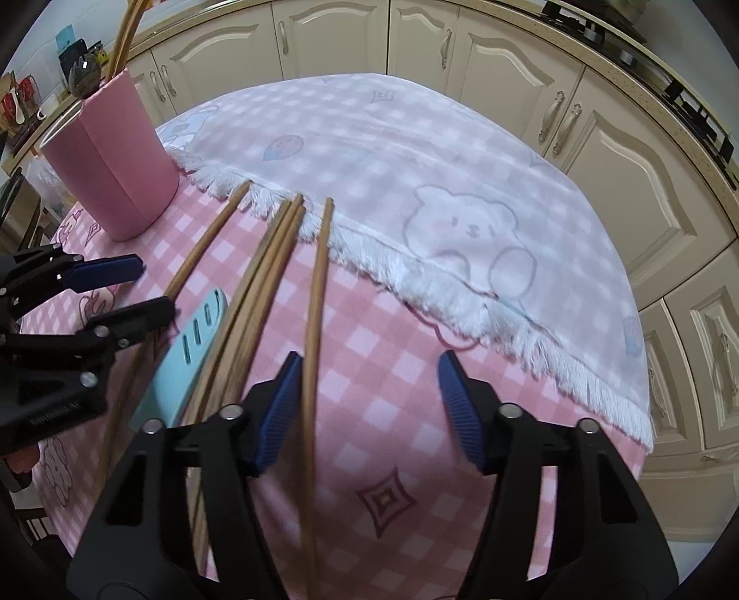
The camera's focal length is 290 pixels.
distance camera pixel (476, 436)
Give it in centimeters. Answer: 7.4 centimeters.
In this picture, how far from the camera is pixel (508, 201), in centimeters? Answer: 16.4 centimeters.
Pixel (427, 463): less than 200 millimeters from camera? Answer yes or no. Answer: Yes.
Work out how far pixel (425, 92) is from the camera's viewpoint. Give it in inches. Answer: 8.9 inches.
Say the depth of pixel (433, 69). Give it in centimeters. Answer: 71.5 centimeters.
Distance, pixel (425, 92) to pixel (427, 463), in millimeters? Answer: 290 millimeters.
